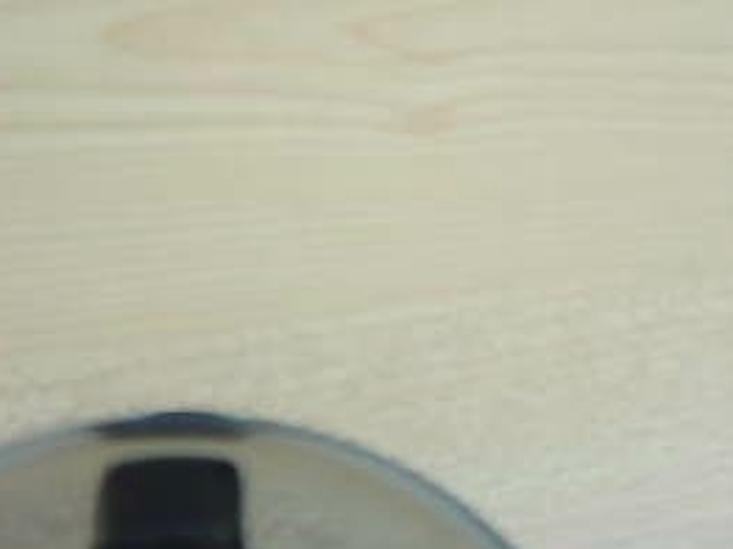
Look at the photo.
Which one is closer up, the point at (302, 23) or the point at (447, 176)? point at (447, 176)
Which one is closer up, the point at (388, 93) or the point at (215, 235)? point at (215, 235)
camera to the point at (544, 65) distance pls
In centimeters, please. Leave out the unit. 25.5
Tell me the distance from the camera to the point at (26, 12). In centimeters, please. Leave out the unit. 25.8
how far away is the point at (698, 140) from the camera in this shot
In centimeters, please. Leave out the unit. 23.7
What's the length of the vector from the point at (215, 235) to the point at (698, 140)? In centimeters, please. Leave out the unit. 9.4
